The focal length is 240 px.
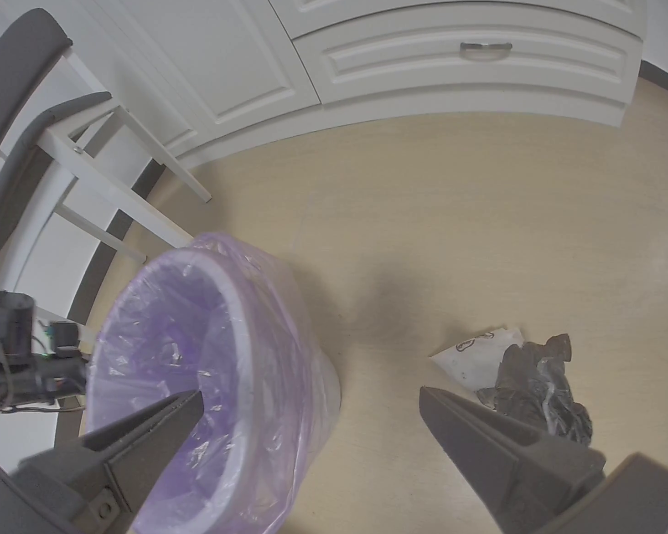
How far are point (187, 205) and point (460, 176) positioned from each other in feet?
2.683

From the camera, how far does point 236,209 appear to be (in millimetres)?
595

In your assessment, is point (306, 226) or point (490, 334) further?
point (306, 226)

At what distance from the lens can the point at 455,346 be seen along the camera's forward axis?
0.269 m

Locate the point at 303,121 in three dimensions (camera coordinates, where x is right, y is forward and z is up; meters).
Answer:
(-0.078, 0.620, 0.423)

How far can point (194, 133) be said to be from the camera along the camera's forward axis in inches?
26.63

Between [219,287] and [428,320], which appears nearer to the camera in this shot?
[219,287]

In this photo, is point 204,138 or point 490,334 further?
point 204,138

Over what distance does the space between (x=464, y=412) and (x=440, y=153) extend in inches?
20.35

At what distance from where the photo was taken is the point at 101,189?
0.213 metres

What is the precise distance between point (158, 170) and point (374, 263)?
1.255 m

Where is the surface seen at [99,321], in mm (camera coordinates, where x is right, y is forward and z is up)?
(-901, 631, -207)

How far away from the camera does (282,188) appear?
0.568m

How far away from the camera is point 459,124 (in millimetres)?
478

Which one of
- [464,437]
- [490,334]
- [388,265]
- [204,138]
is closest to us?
[464,437]

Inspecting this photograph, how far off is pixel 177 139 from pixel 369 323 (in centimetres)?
92.1

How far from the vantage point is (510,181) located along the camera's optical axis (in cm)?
37.3

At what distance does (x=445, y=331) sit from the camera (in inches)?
12.00

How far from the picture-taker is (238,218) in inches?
22.61

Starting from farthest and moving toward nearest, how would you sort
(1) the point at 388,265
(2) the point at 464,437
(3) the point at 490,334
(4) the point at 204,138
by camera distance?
(4) the point at 204,138, (1) the point at 388,265, (3) the point at 490,334, (2) the point at 464,437

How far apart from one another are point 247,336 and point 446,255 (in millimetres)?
327

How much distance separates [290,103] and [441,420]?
2.335 ft

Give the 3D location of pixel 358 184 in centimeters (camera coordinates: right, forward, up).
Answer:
(5.4, 48.8, 17.3)
